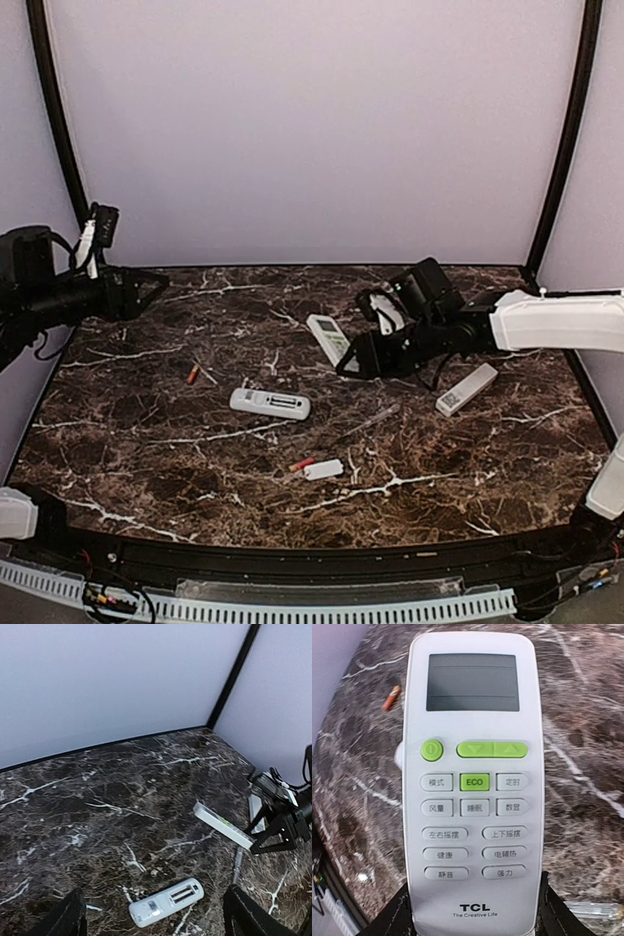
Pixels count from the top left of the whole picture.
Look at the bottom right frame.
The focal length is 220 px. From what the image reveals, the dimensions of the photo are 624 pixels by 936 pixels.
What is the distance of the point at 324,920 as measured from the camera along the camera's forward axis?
0.391 metres

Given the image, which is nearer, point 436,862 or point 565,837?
point 436,862

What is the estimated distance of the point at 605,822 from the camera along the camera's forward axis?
6.16 inches

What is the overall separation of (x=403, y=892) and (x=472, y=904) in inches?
1.15

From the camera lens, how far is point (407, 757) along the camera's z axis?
83mm

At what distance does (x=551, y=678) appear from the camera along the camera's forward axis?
0.199 meters

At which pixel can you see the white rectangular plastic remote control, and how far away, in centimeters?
[473,786], 8.3 centimeters

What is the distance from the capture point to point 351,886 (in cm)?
33.2

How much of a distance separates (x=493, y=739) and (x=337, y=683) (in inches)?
24.67

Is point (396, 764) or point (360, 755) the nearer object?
point (396, 764)

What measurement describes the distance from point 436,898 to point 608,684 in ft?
0.711

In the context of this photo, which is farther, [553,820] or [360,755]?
[360,755]

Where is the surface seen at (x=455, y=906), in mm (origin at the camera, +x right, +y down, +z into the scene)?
(-5, 52, 82)

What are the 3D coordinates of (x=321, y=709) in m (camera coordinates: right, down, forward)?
(-0.416, -0.200, 0.520)

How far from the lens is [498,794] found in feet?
0.270

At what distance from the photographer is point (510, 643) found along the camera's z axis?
84 mm

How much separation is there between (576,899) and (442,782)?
0.163 m

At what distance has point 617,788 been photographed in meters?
0.155
